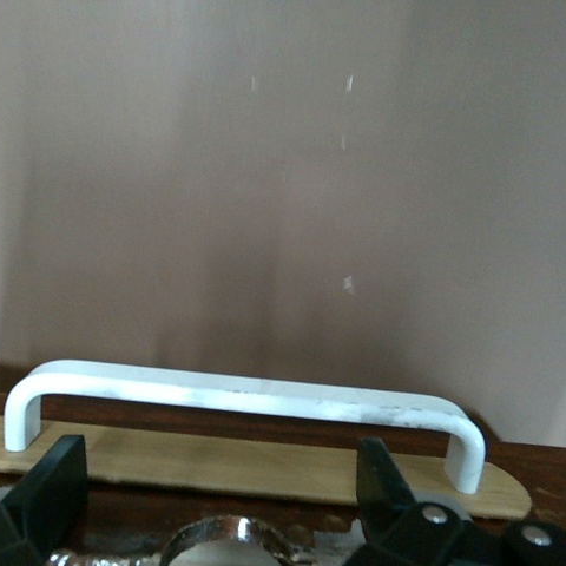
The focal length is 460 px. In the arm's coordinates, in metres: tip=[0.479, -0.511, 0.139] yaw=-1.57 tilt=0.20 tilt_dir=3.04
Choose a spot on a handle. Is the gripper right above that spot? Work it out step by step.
Handle: at (248, 400)
Where the gripper would land: (240, 318)
Error right in the picture ≈ 0.010 m
Error up in the picture ≈ 0.022 m, after correcting for the viewing angle (in raw pixels, the point is below the landing spot)
Picture right, in the arm's axes = (cos(yaw), sin(yaw)) = (cos(-1.57), sin(-1.57)) = (0.001, -1.000)
Picture up, in the arm's axes = (-sin(yaw), cos(yaw)) = (1.000, 0.001)
Move = error right · picture right + error up · picture up = 0.010 · (0.001, -1.000) + 0.022 · (1.000, 0.001) = (0.022, -0.010) m
Target = tip + move = (0.479, -0.511) + (0.022, -0.010) = (0.501, -0.521) m
Length of the move = √(0.022² + (-0.010)²) = 0.024 m
Lined up (within 0.02 m)? 0.024 ≥ 0.02, so no
